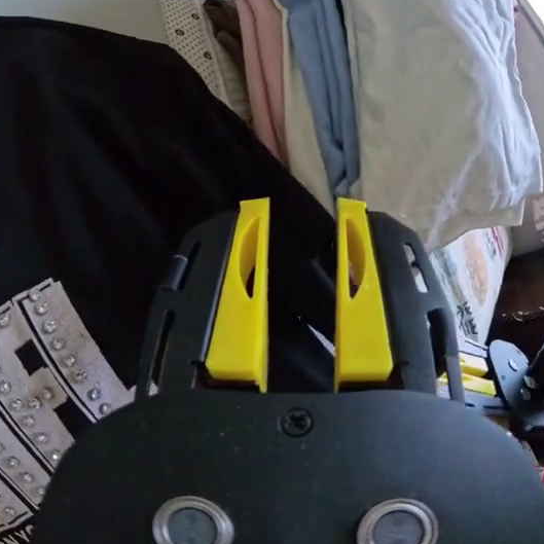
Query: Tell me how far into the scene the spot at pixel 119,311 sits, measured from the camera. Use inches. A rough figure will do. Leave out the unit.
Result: 6
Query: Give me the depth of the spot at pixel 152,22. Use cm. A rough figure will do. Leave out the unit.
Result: 20
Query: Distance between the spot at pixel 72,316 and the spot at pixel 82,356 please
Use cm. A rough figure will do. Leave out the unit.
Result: 2
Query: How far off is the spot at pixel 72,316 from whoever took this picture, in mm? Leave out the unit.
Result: 147
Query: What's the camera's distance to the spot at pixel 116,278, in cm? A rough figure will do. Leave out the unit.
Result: 16
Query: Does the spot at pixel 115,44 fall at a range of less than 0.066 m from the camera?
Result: no
